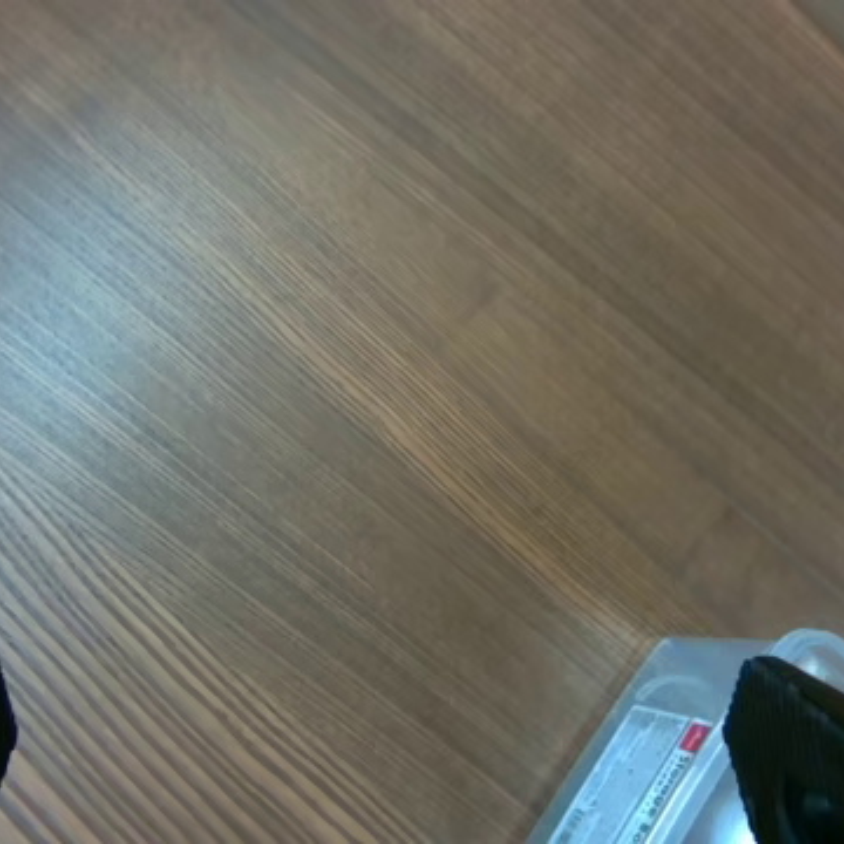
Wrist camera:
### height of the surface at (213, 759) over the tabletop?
Its height is 0.0cm.

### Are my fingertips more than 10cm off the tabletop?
Yes

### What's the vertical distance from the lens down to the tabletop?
The camera is at 34.8cm.

